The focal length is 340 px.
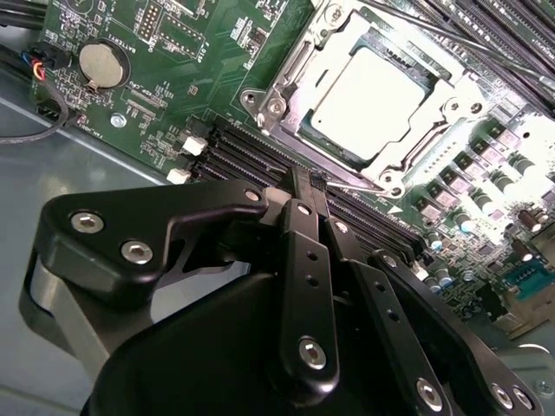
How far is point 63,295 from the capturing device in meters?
0.069

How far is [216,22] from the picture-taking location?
0.493 feet

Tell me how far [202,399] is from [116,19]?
161 millimetres

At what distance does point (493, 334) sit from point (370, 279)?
180mm

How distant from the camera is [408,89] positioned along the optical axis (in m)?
0.155

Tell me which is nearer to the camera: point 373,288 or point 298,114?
point 373,288

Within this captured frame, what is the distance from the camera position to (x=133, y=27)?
15.3cm

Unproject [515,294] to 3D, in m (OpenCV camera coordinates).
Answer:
(0.155, 0.057, 0.220)

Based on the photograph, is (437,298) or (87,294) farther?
(437,298)

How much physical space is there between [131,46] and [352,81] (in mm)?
103

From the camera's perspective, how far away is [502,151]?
174mm

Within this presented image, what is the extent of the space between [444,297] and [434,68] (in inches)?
6.15

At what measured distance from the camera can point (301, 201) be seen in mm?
122

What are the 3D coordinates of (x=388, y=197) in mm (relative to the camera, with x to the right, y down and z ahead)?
(63, -5, 192)

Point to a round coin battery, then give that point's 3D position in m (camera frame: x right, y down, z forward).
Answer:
(101,65), at (-0.080, -0.065, 0.157)

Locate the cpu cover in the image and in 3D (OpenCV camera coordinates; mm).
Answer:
[417,147], at (71, -30, 172)

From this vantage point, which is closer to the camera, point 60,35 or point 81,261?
point 81,261

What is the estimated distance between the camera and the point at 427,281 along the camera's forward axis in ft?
0.737

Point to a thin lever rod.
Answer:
(350, 187)

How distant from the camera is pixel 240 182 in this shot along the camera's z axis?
0.115 meters
